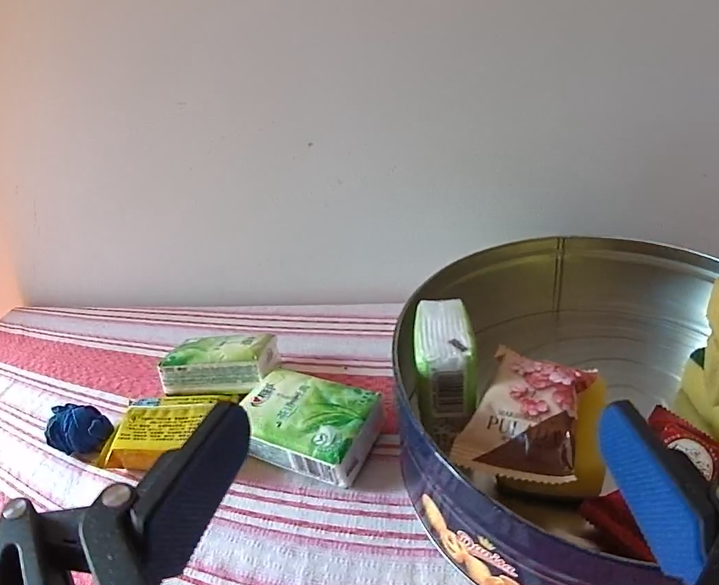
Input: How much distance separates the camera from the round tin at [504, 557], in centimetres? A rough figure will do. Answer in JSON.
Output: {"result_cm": 11}
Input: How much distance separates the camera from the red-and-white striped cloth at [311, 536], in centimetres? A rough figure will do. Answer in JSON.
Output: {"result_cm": 17}
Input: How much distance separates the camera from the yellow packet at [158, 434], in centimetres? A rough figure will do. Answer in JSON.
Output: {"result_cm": 21}
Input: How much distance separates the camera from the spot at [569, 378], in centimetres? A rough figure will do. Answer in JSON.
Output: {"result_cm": 16}
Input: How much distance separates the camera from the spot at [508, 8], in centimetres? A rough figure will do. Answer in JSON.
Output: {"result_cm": 24}
